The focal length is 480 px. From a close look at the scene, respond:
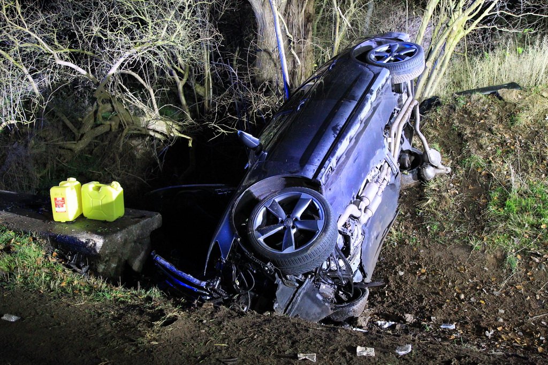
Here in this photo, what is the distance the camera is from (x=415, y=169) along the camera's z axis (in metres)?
5.83

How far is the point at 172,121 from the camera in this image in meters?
7.73

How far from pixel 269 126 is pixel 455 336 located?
2734 millimetres

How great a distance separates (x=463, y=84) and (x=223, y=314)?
18.9ft

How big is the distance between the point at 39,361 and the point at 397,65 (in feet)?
13.3

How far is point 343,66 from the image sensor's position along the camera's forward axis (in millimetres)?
5094

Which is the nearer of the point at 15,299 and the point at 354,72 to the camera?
the point at 15,299

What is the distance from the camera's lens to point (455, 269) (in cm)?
498

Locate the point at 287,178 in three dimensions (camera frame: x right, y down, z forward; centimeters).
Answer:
(11, -3, 416)

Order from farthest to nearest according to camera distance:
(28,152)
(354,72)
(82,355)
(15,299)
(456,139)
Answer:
(28,152), (456,139), (354,72), (15,299), (82,355)

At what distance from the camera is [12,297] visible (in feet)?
13.1

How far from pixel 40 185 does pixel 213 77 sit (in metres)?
3.46

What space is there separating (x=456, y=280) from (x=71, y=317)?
3.62 meters

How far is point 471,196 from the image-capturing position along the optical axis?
5.68m

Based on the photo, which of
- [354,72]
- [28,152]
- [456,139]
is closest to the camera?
[354,72]

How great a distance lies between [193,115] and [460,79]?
451 cm

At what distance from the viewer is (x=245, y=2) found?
829cm

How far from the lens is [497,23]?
918cm

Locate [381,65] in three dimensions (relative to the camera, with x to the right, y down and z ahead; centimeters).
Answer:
(110, -120, 488)

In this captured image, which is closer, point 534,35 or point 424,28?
point 424,28

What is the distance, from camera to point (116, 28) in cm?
720

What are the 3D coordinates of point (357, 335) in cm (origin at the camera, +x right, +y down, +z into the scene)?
(64, 117, 364)

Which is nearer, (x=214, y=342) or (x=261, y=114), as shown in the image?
(x=214, y=342)
